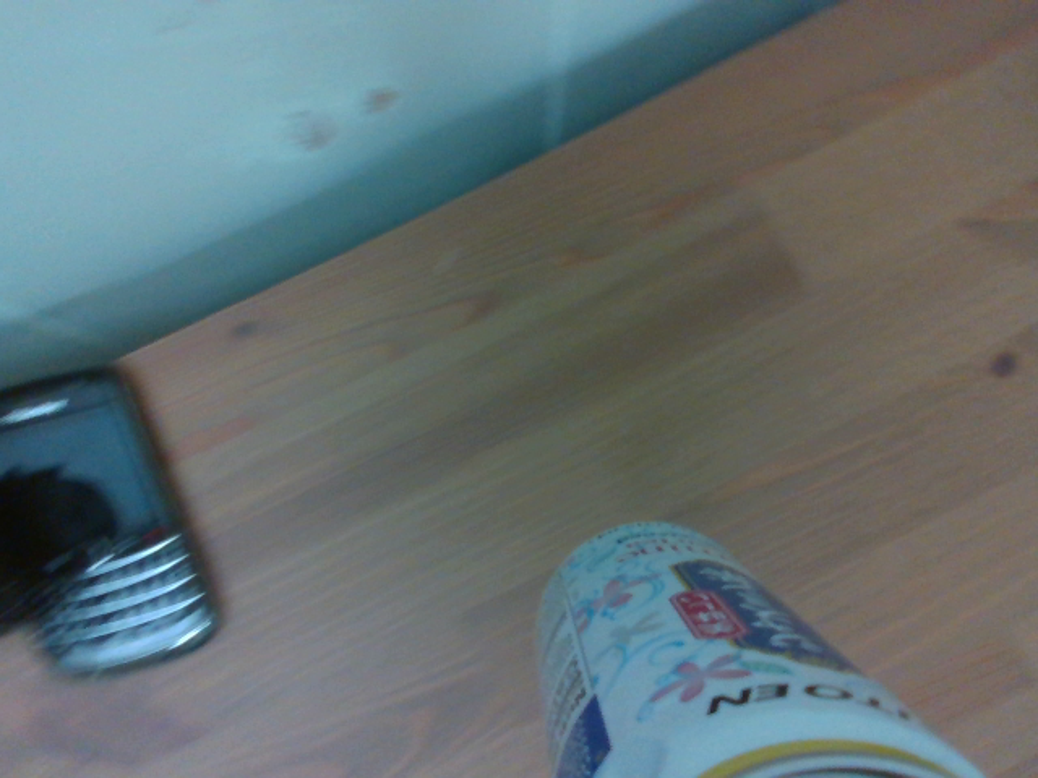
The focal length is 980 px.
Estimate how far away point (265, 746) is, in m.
0.349
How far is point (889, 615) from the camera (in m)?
0.354
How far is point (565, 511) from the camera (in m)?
0.353
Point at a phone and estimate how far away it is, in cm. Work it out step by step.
Pixel: (102, 545)
Endpoints: (45, 383), (124, 670)
Span in pixels = √((124 − 45)² + (670 − 383)²) = 298 px
Real span ≈ 10.8 cm
Distance = focal length × real span / span in pixels = 980 × 10.8 / 298 = 35.5 cm
